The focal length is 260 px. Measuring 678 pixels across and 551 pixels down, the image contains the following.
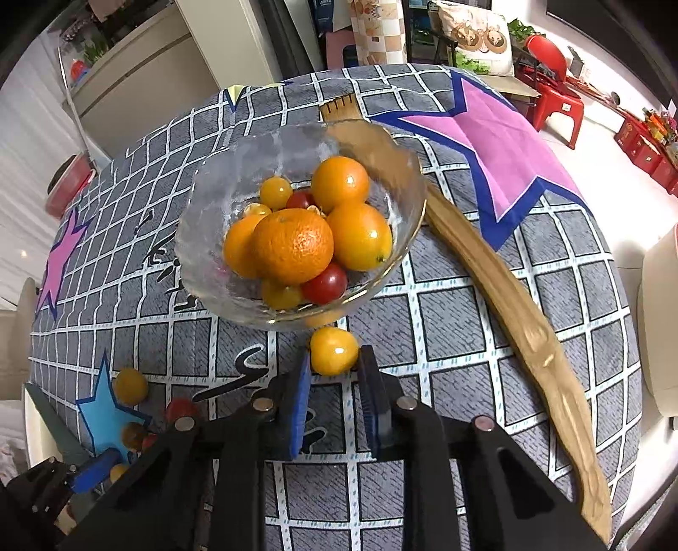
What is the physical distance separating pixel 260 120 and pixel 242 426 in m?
0.28

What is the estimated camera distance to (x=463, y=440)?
6.3 cm

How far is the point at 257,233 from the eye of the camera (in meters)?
0.11

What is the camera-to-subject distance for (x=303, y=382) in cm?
9.1

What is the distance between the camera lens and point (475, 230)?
13.5cm

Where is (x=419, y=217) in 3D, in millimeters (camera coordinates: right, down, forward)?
(35, -29, 98)

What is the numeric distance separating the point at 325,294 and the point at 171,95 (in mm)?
1255

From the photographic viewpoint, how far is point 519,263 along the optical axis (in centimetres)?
12.7

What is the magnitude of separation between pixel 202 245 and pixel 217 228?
1.8cm

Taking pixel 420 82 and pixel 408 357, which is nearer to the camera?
pixel 408 357

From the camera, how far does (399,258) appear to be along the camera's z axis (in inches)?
3.89

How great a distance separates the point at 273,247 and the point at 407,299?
75 mm

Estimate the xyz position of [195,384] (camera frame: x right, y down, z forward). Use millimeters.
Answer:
(-84, 59, 137)

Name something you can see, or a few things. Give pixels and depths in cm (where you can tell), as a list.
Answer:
- clear glass bowl (212,237)
- long curved wooden tray (500,288): 12.0 cm

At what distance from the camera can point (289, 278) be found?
0.339 ft

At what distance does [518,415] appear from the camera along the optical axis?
10.0 centimetres

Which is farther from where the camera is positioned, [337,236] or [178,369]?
[178,369]

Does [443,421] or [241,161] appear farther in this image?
[241,161]
